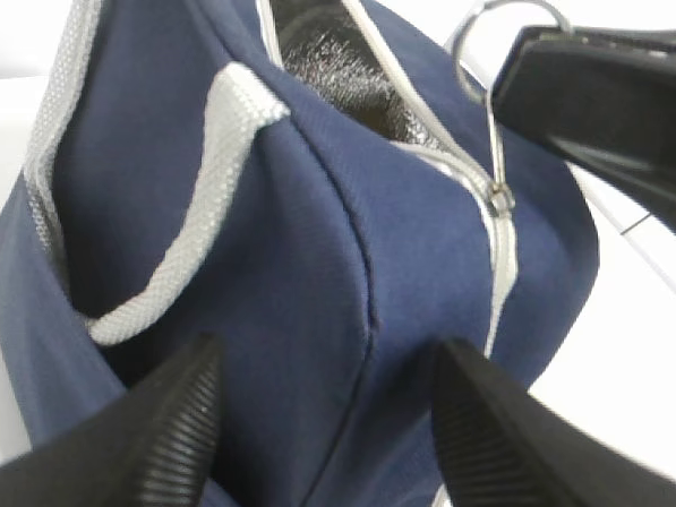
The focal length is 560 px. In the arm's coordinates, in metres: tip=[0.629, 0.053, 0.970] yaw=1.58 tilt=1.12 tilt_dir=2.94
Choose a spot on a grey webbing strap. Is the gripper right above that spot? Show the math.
Grey webbing strap: at (190, 228)
Spot straight below the gripper: (335, 399)
Gap right in the image ~ -0.038 m
Gap up in the image ~ 0.037 m
Image right, in the arm's axes = (cos(yaw), sin(yaw)) = (cos(1.58), sin(1.58)) = (-0.009, 1.000)
Image up, in the arm's axes = (-sin(yaw), cos(yaw)) = (-1.000, -0.009)
Move = gap right * image right + gap up * image up = -0.038 * (-0.009, 1.000) + 0.037 * (-1.000, -0.009) = (-0.037, -0.038) m
Target = tip + move = (0.629, 0.053) + (-0.037, -0.038) = (0.592, 0.015) m
Distance to move = sqrt((-0.037)**2 + (-0.038)**2) = 0.053 m
Lined up (within 0.02 m)? 0.053 >= 0.02, so no
